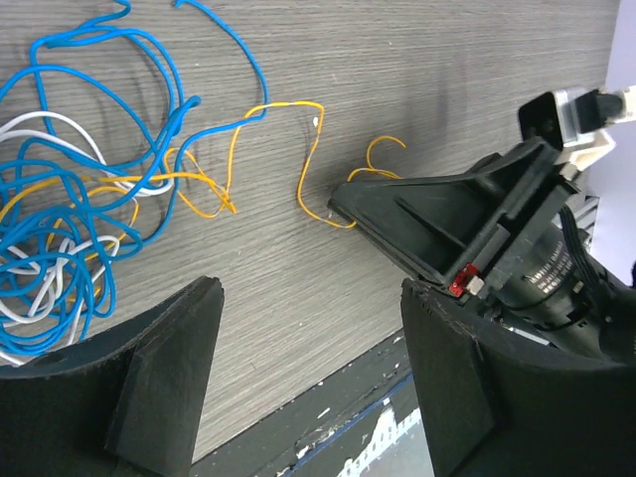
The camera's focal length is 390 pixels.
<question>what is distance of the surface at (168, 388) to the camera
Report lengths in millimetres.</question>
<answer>From the lens, the surface at (168, 388) is about 95 millimetres away.</answer>
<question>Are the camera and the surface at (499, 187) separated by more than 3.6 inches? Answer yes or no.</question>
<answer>Yes</answer>
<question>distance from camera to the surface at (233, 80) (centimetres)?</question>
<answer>Looking through the camera, the surface at (233, 80) is about 19.8 centimetres away.</answer>
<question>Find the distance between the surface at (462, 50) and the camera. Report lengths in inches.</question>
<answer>The surface at (462, 50) lies at roughly 12.3 inches from the camera.</answer>
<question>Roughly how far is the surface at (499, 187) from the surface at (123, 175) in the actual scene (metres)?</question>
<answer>Taking depth into account, the surface at (499, 187) and the surface at (123, 175) are 0.188 metres apart.</answer>
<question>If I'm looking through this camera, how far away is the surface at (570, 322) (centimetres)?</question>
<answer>From the viewpoint of this photo, the surface at (570, 322) is 22.6 centimetres away.</answer>
